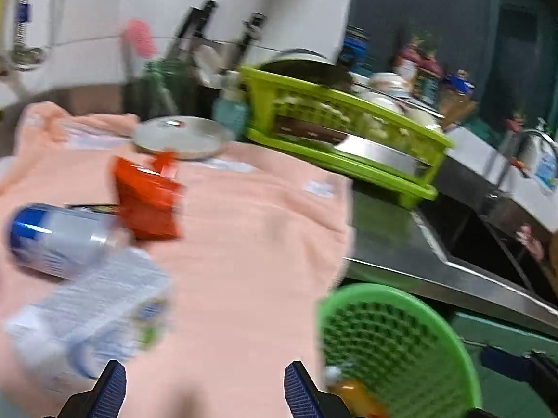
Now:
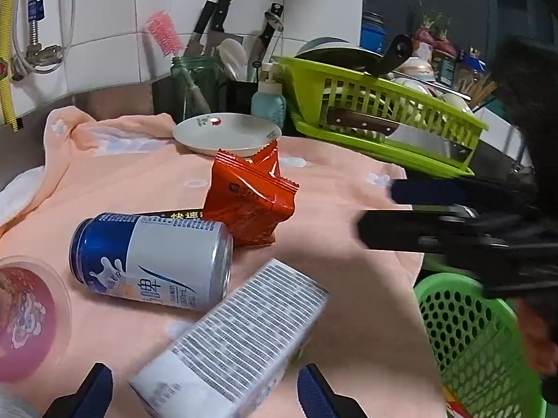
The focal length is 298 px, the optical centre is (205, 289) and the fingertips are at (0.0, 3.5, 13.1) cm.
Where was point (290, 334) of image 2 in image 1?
[111, 303]
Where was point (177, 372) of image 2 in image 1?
[30, 319]
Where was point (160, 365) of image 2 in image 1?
[22, 314]
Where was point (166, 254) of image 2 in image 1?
[64, 238]
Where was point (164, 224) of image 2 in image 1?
[67, 214]
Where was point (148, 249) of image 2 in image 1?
[52, 233]
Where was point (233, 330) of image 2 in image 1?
[74, 296]
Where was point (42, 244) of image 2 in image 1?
out of view
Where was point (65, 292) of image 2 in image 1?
out of view
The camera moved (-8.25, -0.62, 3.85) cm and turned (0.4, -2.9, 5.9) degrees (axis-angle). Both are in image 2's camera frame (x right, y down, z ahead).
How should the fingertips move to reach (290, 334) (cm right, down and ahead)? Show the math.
Match in image 1: (111, 303)
Lens distortion: small
Without the rotation = (111, 303) rotated by (-0.4, 2.9, -5.9) degrees = (129, 314)
Disparity in x = 129 - 290 = -161 px
Pixels from centre = 129 - 205 = -76 px
Depth = (focal length * move right - pixels from centre * move ahead) / disparity = (298 * (-8.25) - (-76) * 3.85) / (-161) = (-2458.5 - (-292.6)) / (-161) = -2165.9 / (-161) = 13.5 cm
Right of the camera ≈ 4.0 cm
Down from the camera ≈ 2.1 cm
From the fingertips = (right, down, depth) - fingertips = (4.0, 2.1, 13.5) - (0.0, 3.5, 13.1) = (4.0, -1.4, 0.4) cm
Between the fingers? maybe
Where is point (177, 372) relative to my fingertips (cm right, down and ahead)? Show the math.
Match in image 1: (30, 319)
Lens distortion: too large to triangulate
Depth by eye ≈ 12.2 cm
Right of the camera = (x - centre x) * depth / focal length = (177 - 205) * 12.2 / 298 = -1.1 cm
Down from the camera = (y - centre y) * depth / focal length = (372 - 289) * 12.2 / 298 = 3.4 cm
From the fingertips = (right, down, depth) - fingertips = (-1.1, 3.4, 12.2) - (0.0, 3.5, 13.1) = (-1.1, -0.1, -0.9) cm
Between the fingers? yes
